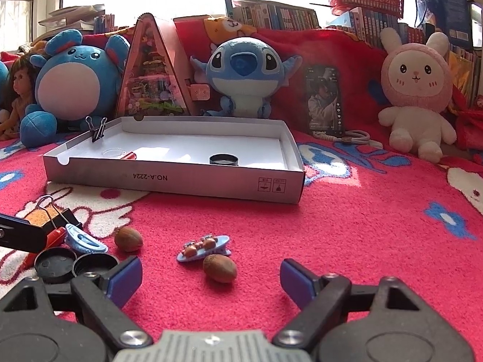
Question: If something moved straight from the lens to each object at the same pace, which trip, to the brown nut at column 219, row 268 or the phone, would be slower?
A) the phone B) the brown nut
Answer: A

Question: If detections are sorted by top-left-origin y in ascending order, which comes first, the brown nut at column 219, row 268 or the phone?
A) the phone B) the brown nut
Answer: A

Question: Splitting the image with a vertical line between the black round lid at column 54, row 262 and the brown nut at column 219, row 268, is the black round lid in the left or right part?
A) left B) right
Answer: A

Question: If the black round lid is the target, which direction of camera turn would worsen the aim, right or left?
A) left B) right
Answer: B

Question: Coming at the phone from the side opposite the brown nut at column 219, row 268: is that the right or left in the camera image?
A) right B) left
Answer: A

Question: Which is safer from a crop that removes the top part of the photo, the phone or the brown nut at column 219, row 268?
A) the phone B) the brown nut
Answer: B

